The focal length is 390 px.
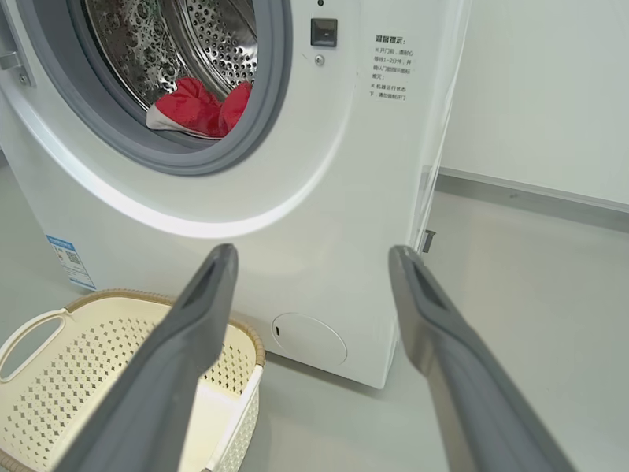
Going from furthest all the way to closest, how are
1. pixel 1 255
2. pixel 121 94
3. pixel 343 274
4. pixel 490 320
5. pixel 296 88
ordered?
pixel 1 255 > pixel 490 320 > pixel 121 94 > pixel 343 274 > pixel 296 88

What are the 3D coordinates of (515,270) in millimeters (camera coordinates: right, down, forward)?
(377, 65, 743)

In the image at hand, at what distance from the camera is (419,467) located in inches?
18.22

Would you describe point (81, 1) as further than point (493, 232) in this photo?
No

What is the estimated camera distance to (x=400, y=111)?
293 millimetres

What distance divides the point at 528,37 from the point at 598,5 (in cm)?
11.0

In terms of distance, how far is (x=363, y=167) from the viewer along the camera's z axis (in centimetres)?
33.0

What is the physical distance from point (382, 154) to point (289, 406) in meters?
0.367

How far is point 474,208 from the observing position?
904mm

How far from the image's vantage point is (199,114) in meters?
0.471

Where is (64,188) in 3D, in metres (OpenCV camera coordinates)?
(-0.340, -0.064, 0.503)

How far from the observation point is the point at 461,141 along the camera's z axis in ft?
2.801

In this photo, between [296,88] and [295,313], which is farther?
[295,313]

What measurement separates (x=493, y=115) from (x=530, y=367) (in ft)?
1.623

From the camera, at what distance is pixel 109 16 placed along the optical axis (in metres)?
0.484

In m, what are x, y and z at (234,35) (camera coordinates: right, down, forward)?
(-0.130, -0.327, 0.608)

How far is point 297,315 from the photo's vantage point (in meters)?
0.480

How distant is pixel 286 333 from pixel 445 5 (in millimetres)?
403

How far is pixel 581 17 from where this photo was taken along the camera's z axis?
648 millimetres

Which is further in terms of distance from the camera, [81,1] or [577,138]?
[577,138]

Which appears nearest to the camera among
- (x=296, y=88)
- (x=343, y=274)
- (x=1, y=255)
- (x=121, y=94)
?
(x=296, y=88)

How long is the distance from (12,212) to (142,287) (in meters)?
0.555

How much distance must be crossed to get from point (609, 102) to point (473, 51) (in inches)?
10.34
